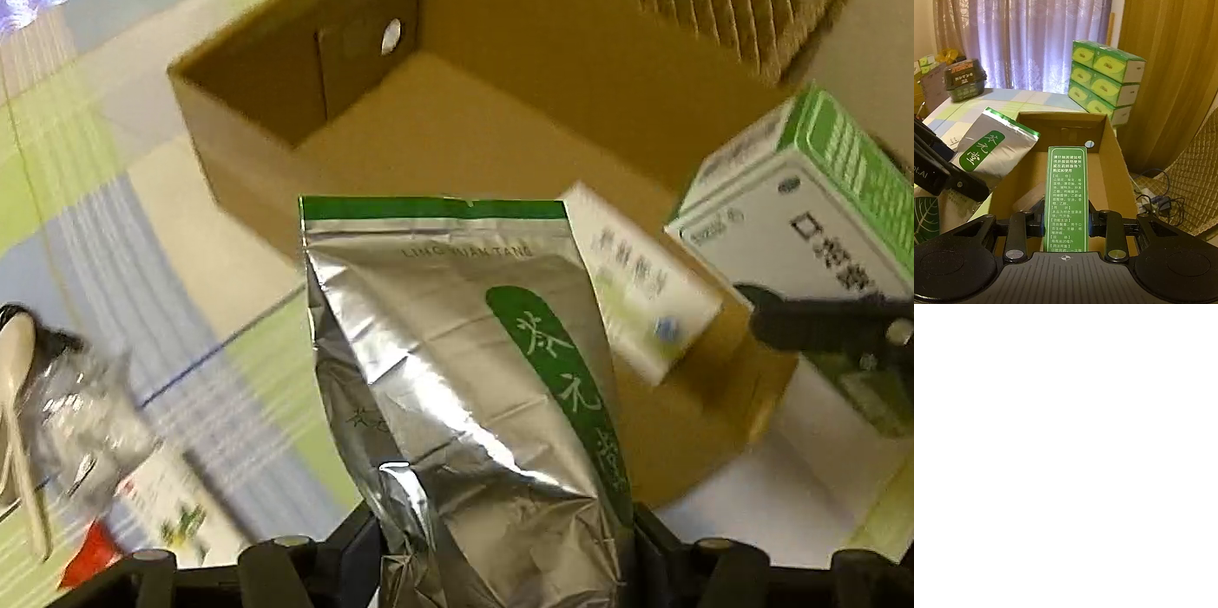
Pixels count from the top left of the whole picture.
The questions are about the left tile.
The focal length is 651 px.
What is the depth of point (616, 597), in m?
0.115
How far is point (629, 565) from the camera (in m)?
0.119
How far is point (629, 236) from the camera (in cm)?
41.2
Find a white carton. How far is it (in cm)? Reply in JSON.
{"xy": [647, 290], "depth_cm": 39.7}
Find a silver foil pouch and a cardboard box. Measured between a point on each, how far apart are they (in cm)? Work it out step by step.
Silver foil pouch: pixel (470, 403), depth ≈ 12.3 cm
Cardboard box: pixel (261, 91), depth ≈ 35.2 cm
Gap across the image ≈ 22.3 cm
Depth gap = 35.2 − 12.3 = 22.9 cm
Straight-line distance = √(gap across the image² + depth gap²) = √(22.3² + 22.9²) = 32.0 cm
